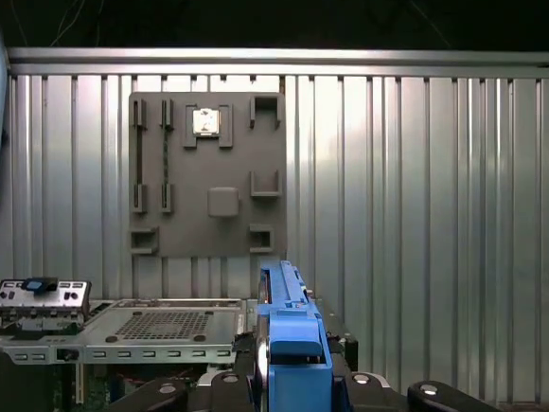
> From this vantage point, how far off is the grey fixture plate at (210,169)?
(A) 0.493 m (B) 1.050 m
A
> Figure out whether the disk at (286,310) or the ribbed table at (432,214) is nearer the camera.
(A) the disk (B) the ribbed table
A
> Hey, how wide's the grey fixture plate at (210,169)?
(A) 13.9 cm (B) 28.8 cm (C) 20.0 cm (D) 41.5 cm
C
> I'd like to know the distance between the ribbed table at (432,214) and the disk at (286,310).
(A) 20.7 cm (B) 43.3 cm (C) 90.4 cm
B
